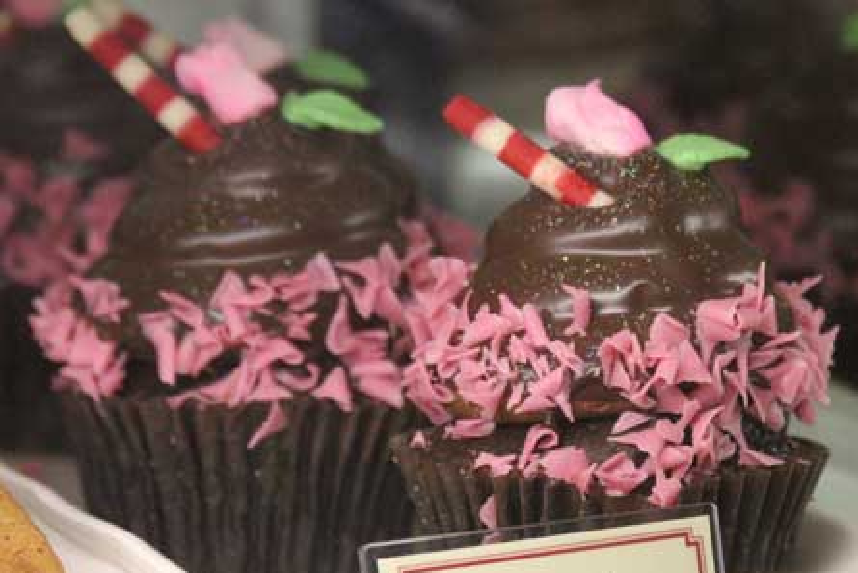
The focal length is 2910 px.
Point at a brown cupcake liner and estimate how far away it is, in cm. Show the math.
Location: (544, 498)
Edge pixels: (409, 491), (806, 506)
Apparent size = sqrt((806 - 409)**2 + (506 - 491)**2) = 397 px
Real size ~ 7.5 cm
Depth = focal length * real size / apparent size = 2910 * 7.5 / 397 = 55.0 cm
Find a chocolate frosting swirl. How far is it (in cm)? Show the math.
Location: (253, 209)
Edge pixels: (91, 271), (403, 166)
Apparent size = sqrt((403 - 91)**2 + (271 - 166)**2) = 329 px
Real size ~ 6.9 cm
Depth = focal length * real size / apparent size = 2910 * 6.9 / 329 = 61.0 cm
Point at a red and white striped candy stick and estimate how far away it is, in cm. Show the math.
Location: (523, 155)
Edge pixels: (446, 107), (608, 205)
Apparent size = sqrt((608 - 446)**2 + (205 - 107)**2) = 189 px
Real size ~ 3.6 cm
Depth = focal length * real size / apparent size = 2910 * 3.6 / 189 = 55.4 cm
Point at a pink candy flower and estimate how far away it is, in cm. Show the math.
Location: (594, 122)
Edge pixels: (548, 103), (650, 143)
Apparent size = sqrt((650 - 548)**2 + (143 - 103)**2) = 110 px
Real size ~ 2.1 cm
Depth = focal length * real size / apparent size = 2910 * 2.1 / 110 = 55.6 cm
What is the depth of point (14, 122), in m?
0.73
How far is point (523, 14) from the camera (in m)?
0.74
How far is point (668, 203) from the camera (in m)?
0.55
